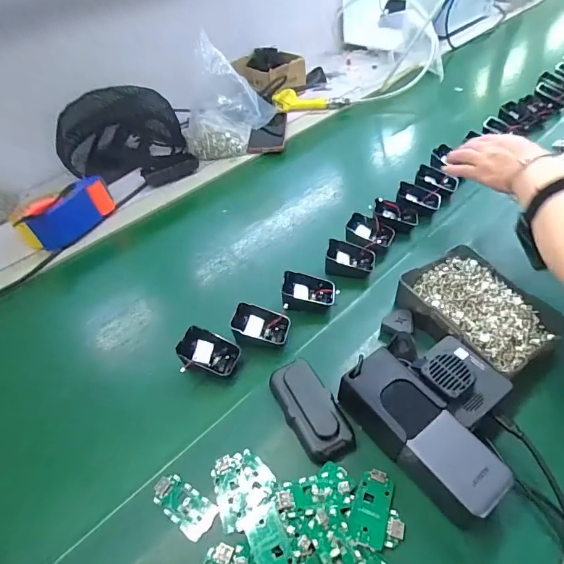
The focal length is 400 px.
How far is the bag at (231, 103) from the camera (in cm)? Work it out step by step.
Opposite edges: (203, 31), (203, 160)
Actual span ~ 25.3 cm
Span in pixels = 160 - 31 = 129 px
Distance from the camera = focal length * actual span / span in pixels = 400 * 25.3 / 129 = 78.4 cm
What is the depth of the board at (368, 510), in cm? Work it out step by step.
Opposite edges: (377, 470), (364, 546)
Actual span ~ 6.8 cm
Span in pixels = sqrt((377 - 364)**2 + (546 - 470)**2) = 77 px
Distance from the camera = focal length * actual span / span in pixels = 400 * 6.8 / 77 = 35.3 cm
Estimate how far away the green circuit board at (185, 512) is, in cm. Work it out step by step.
Opposite edges: (159, 479), (209, 529)
Actual span ~ 6.5 cm
Span in pixels = sqrt((209 - 159)**2 + (529 - 479)**2) = 71 px
Distance from the camera = focal length * actual span / span in pixels = 400 * 6.5 / 71 = 36.6 cm
